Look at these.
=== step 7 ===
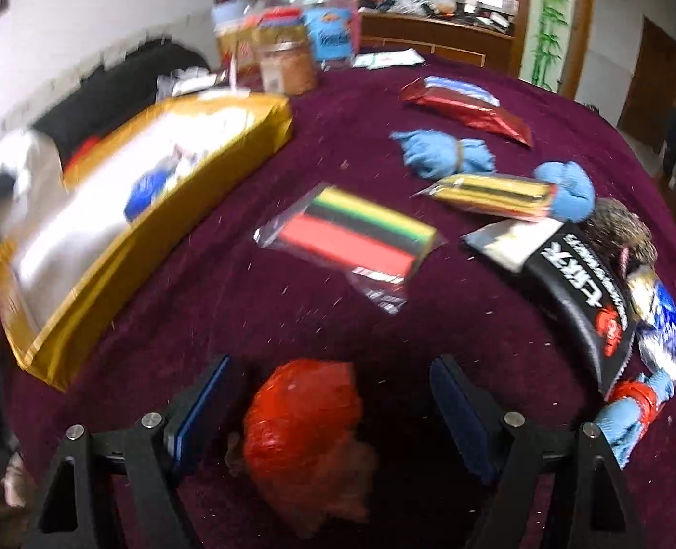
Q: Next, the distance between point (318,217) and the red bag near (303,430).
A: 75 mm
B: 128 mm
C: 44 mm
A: B
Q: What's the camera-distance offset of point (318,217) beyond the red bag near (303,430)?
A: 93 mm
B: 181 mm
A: A
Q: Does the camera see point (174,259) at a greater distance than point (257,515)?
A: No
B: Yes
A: B
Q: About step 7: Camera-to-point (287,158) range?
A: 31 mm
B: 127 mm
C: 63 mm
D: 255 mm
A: D
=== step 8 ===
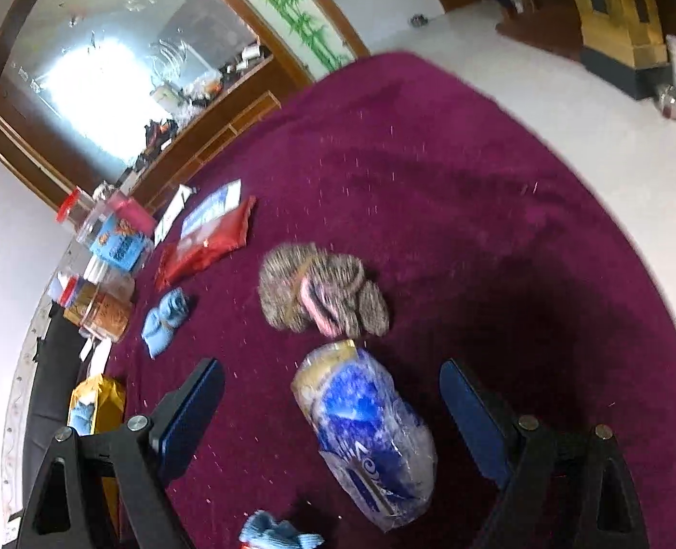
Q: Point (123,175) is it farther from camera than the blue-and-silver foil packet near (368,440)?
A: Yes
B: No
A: A
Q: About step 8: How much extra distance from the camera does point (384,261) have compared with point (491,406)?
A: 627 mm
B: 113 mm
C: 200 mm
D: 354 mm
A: B
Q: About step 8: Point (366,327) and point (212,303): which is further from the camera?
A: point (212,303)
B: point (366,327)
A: A
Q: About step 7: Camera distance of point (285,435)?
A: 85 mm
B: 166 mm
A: A
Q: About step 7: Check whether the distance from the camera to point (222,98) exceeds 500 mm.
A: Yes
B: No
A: B
